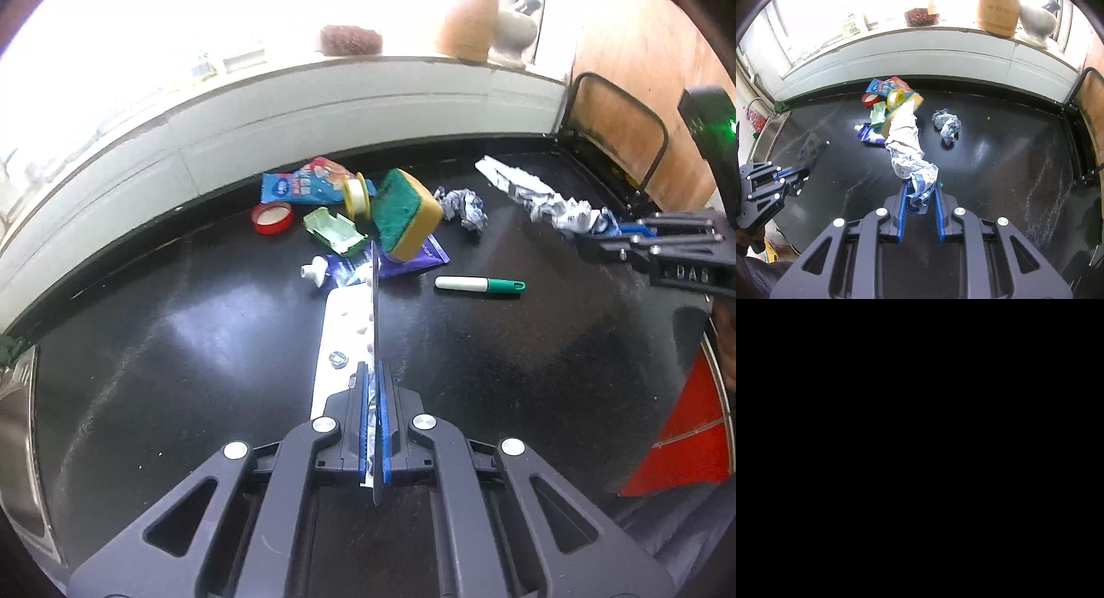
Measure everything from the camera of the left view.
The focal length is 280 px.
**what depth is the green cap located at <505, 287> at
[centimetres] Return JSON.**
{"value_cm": 26.3}

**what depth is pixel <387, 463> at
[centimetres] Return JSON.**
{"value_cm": 6.8}

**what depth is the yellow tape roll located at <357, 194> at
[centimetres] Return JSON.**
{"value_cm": 28.4}

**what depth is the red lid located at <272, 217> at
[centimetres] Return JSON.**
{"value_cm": 31.2}

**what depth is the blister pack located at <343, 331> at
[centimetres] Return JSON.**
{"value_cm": 15.2}

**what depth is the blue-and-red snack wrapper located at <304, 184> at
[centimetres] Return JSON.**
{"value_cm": 31.4}

